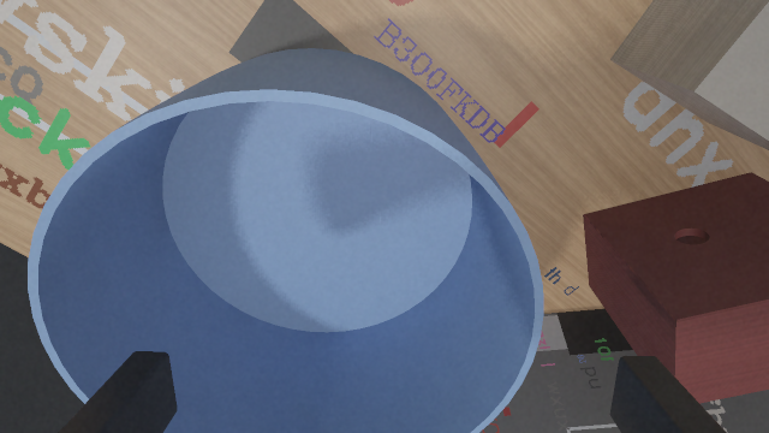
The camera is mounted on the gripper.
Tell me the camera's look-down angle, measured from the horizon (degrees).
62

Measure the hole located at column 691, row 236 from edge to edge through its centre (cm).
1.0

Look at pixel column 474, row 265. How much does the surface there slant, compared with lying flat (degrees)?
87

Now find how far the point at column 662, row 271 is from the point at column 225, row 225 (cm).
15.1

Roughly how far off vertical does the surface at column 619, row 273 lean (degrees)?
0

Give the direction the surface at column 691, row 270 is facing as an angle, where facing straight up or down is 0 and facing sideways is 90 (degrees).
90

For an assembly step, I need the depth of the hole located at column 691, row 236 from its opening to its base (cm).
0.3

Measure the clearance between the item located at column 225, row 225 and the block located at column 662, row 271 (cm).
4.1

